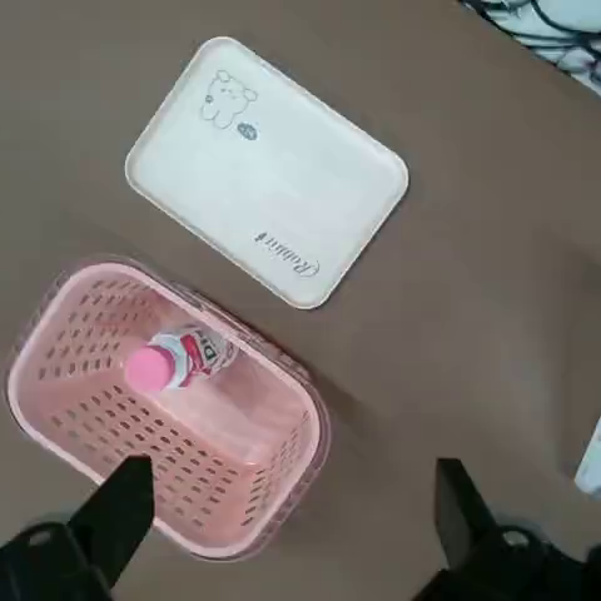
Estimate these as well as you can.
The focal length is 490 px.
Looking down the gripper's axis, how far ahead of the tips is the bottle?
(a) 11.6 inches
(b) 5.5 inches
(a) 11.6 inches

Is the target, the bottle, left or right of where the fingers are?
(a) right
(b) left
(b) left

